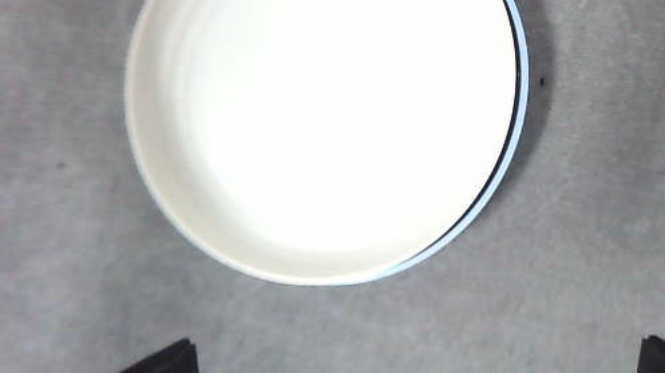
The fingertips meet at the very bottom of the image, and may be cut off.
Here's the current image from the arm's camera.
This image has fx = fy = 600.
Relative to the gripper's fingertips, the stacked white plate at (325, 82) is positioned 2 in to the left, 1 in up and 9 in forward.
